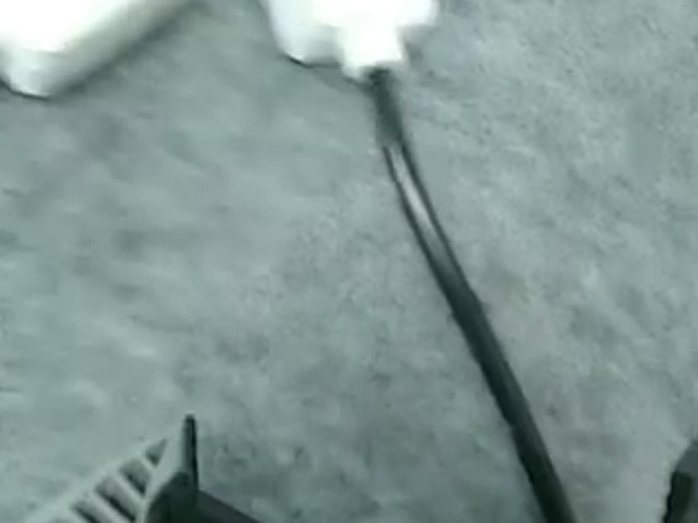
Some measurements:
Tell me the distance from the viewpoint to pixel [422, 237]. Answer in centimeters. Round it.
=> 19 cm.
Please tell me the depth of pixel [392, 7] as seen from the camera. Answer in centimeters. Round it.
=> 19 cm.
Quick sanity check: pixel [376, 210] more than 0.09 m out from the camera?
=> Yes.
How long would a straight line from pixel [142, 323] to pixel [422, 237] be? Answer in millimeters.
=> 57 mm.
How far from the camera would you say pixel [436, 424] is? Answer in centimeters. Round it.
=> 18 cm.
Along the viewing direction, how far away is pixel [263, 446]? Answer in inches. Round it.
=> 7 in.
